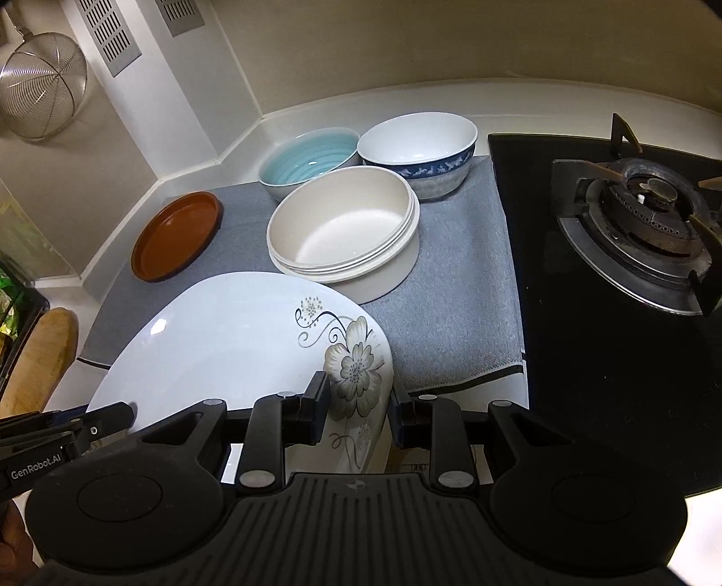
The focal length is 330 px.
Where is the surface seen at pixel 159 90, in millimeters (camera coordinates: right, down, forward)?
(-280, -304, 350)

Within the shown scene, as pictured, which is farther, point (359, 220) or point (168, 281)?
point (168, 281)

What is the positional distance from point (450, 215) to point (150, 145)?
476 millimetres

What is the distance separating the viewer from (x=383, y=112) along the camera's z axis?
1.534 ft

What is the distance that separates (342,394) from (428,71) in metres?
0.478

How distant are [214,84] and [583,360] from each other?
1.851ft

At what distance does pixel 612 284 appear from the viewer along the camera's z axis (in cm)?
20.6

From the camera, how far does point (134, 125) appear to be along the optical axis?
1.319 ft

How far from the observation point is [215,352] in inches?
7.80

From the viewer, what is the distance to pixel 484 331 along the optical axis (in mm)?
198

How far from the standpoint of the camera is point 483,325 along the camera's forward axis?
202mm

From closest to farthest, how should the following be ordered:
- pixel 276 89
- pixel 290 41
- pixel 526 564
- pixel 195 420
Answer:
pixel 526 564 → pixel 195 420 → pixel 290 41 → pixel 276 89

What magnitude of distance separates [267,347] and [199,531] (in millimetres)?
151

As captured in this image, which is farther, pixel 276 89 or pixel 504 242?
pixel 276 89

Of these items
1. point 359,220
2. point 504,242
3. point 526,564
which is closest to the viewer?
point 526,564

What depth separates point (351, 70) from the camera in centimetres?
43.1

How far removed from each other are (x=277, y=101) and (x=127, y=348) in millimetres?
482

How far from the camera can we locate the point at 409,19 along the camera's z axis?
0.344m

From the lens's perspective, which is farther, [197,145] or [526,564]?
[197,145]

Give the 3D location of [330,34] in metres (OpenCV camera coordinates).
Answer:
(-0.038, -0.400, 0.383)

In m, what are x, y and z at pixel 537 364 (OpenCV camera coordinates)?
(0.116, 0.039, 0.193)

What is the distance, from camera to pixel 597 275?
215mm

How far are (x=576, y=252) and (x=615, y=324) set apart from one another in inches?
2.88
